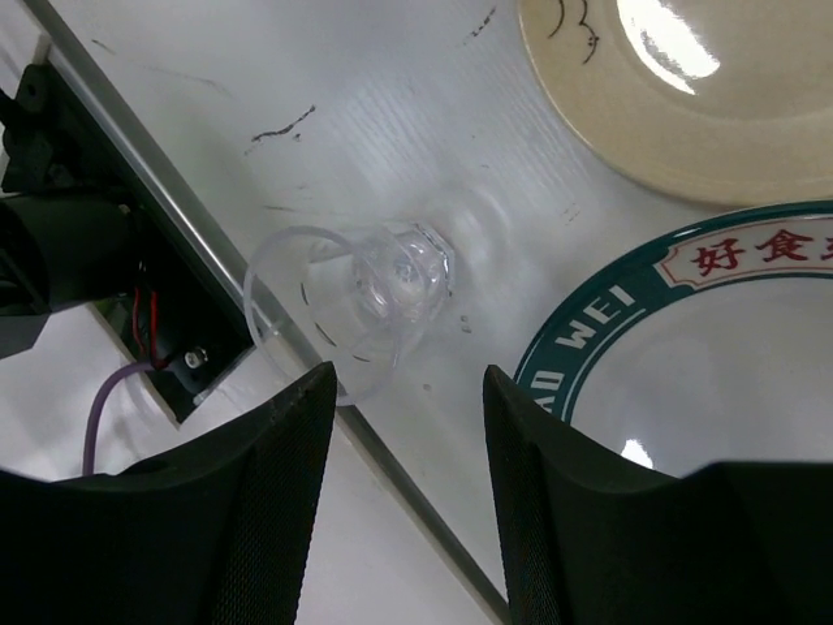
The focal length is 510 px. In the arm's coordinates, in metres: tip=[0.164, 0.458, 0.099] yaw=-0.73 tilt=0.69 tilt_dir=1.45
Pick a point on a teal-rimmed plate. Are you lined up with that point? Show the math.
Teal-rimmed plate: at (579, 332)
Where the gripper would land if lowered straight down: (497, 299)
Error right in the picture ≈ 0.037 m
Error up in the picture ≈ -0.003 m
Picture right, in the arm's axes = (cos(yaw), sin(yaw)) = (cos(-0.73), sin(-0.73)) = (0.745, -0.667)
Picture up, in the arm's axes = (-sin(yaw), cos(yaw)) = (0.667, 0.745)
Move = error right × picture right + error up × picture up = 0.037 × (0.745, -0.667) + (-0.003) × (0.667, 0.745) = (0.026, -0.027) m
Target = tip + move = (0.164, 0.458) + (0.026, -0.027) = (0.190, 0.431) m
Distance to move = √(0.026² + (-0.027)²) = 0.037 m
Lined up (within 0.02 m)? 0.037 ≥ 0.02, so no
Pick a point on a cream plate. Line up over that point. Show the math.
Cream plate: at (677, 116)
Where the gripper would land if lowered straight down: (497, 299)
Error right in the picture ≈ 0.060 m
Error up in the picture ≈ 0.072 m
Picture right, in the arm's axes = (cos(yaw), sin(yaw)) = (cos(-0.73), sin(-0.73)) = (0.745, -0.667)
Picture up, in the arm's axes = (-sin(yaw), cos(yaw)) = (0.667, 0.745)
Move = error right × picture right + error up × picture up = 0.060 × (0.745, -0.667) + 0.072 × (0.667, 0.745) = (0.093, 0.014) m
Target = tip + move = (0.164, 0.458) + (0.093, 0.014) = (0.257, 0.472) m
Distance to move = √(0.093² + 0.014²) = 0.094 m
Already lined up (within 0.02 m)? 0.094 ≥ 0.02, so no
